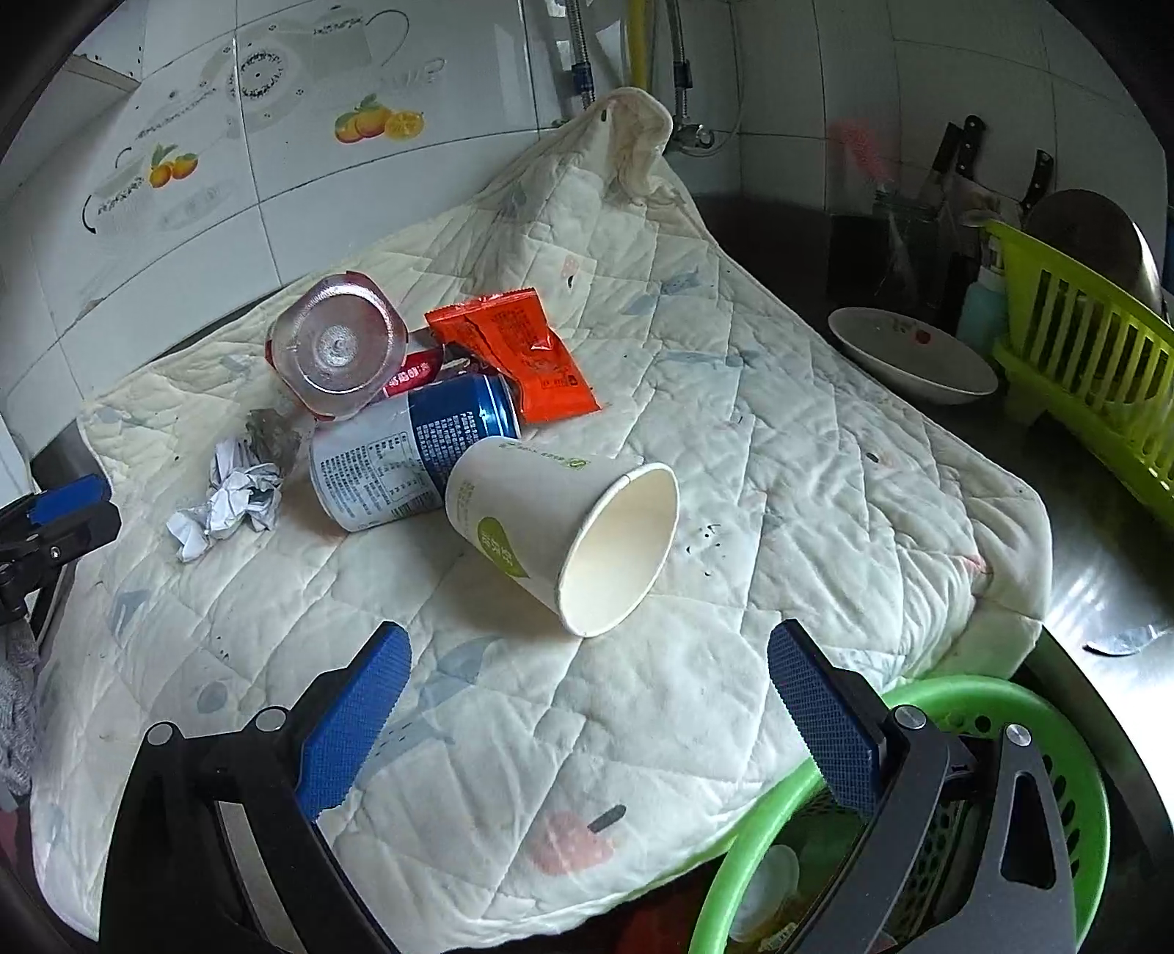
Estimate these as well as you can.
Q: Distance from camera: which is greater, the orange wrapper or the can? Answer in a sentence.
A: It's the orange wrapper.
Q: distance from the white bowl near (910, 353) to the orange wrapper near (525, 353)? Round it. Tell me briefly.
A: Somewhere around 39 cm.
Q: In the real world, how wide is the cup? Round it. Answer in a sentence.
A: That'd be about 6 cm.
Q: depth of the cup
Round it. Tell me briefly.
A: 15 cm.
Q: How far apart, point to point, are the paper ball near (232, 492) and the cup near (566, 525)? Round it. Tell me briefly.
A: Just about 21 cm.
